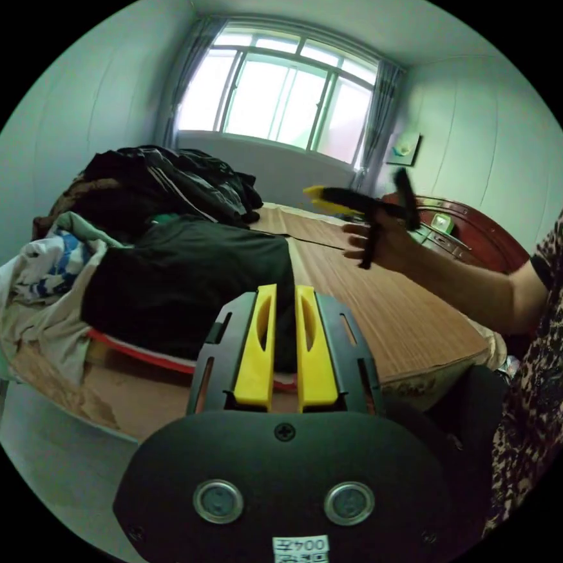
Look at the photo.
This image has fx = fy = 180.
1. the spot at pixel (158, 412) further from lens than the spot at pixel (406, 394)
no
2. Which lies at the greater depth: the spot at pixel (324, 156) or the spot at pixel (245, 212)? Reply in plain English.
My answer is the spot at pixel (324, 156).
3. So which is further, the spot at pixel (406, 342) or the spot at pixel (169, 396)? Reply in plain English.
The spot at pixel (406, 342) sits farther back.
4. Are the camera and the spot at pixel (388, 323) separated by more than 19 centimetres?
yes
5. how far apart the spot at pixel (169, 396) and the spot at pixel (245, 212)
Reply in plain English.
That's roughly 78.0 centimetres.
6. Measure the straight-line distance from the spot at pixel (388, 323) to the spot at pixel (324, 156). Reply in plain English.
That's roughly 233.9 centimetres.
